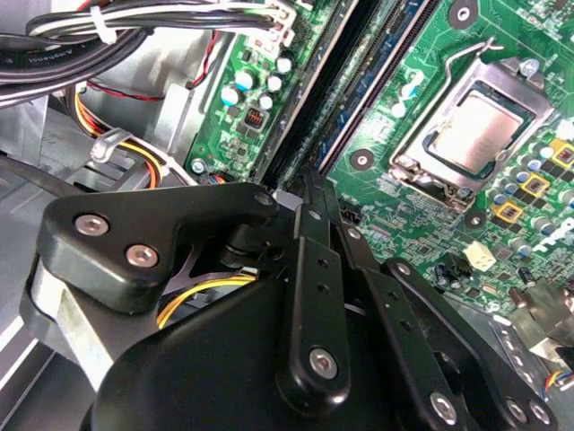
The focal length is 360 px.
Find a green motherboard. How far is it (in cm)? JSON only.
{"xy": [515, 224], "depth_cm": 19.7}
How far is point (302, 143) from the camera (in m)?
0.177
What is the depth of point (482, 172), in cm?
17.7
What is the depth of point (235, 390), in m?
0.061
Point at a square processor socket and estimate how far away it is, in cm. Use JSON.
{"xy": [469, 143], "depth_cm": 16.8}
